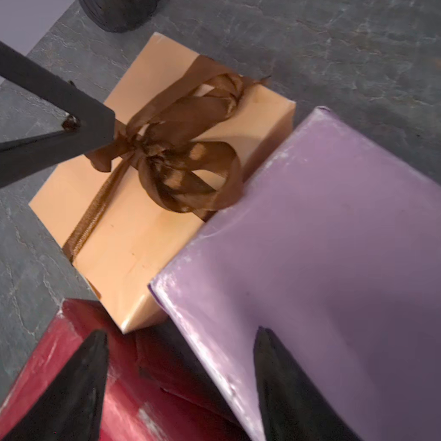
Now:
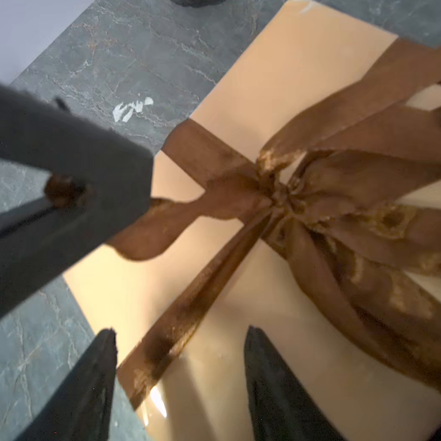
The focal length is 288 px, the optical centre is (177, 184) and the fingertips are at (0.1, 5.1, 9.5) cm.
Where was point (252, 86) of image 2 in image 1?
[130, 88]
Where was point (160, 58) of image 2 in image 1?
[97, 71]
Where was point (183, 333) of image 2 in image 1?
[95, 217]
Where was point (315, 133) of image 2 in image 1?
[152, 112]
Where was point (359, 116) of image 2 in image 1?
[171, 99]
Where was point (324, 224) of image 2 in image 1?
[156, 156]
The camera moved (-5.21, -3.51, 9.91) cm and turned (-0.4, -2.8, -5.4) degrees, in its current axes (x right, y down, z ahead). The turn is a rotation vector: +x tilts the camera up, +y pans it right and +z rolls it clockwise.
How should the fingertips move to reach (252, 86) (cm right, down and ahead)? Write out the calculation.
Same point in image 1: (130, 88)
Lens distortion: small
With the camera's turn undone = (130, 88) rotated by (0.4, 2.8, 5.4) degrees = (154, 83)
Shift in x = 154 − 252 = -98 px
Pixels from centre = 154 − 177 = -23 px
Depth = (focal length × move right − pixels from centre × move ahead) / shift = (288 × (-5.21) − (-23) × 9.91) / (-98) = (-1500.48 − (-227.93)) / (-98) = -1272.55 / (-98) = 13.0 cm
Right of the camera ≈ 3.4 cm
Down from the camera ≈ -4.1 cm
From the fingertips = (right, down, depth) − fingertips = (3.4, -4.1, 13.0) − (0.1, 5.1, 9.5) = (3.3, -9.2, 3.5) cm
If I closed now, would that point be between the fingertips? no
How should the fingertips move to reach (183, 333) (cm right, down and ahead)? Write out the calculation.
Same point in image 1: (95, 217)
Lens distortion: small
With the camera's turn undone = (95, 217) rotated by (0.4, 2.8, 5.4) degrees = (107, 207)
Shift in y = 207 − 333 = -126 px
Pixels from centre = 207 − 184 = 23 px
Depth = (focal length × move down − pixels from centre × move ahead) / shift = (288 × (-3.51) − 23 × 9.91) / (-126) = (-1010.88 − 227.93) / (-126) = -1238.81 / (-126) = 9.8 cm
Right of the camera ≈ 0.2 cm
Down from the camera ≈ 4.8 cm
From the fingertips = (right, down, depth) − fingertips = (0.2, 4.8, 9.8) − (0.1, 5.1, 9.5) = (0.1, -0.3, 0.3) cm
If I closed now, would that point be between the fingertips? yes
